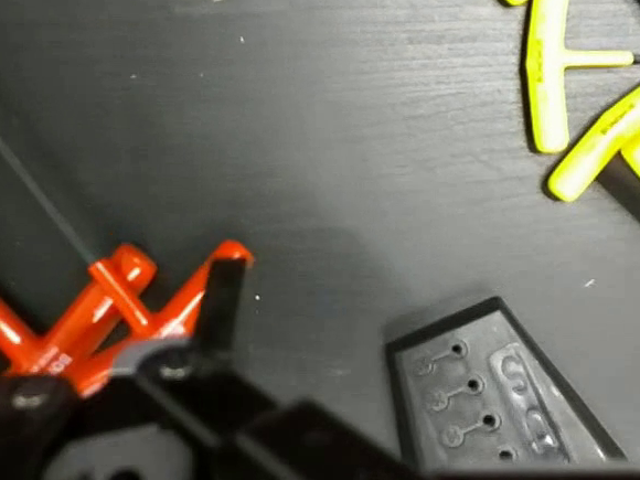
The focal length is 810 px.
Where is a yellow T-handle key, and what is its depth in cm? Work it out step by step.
Position in the image: (554, 56)
Edge pixels: (525, 54), (619, 66)
Size in pixels = √((619 − 525)² + (66 − 54)²) = 95 px
Physical size ≈ 4.3 cm
Depth = focal length × physical size ÷ size in pixels = 810 × 4.3 ÷ 95 = 36.7 cm
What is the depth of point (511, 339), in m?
0.348
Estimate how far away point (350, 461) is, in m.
0.088
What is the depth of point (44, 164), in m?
0.361
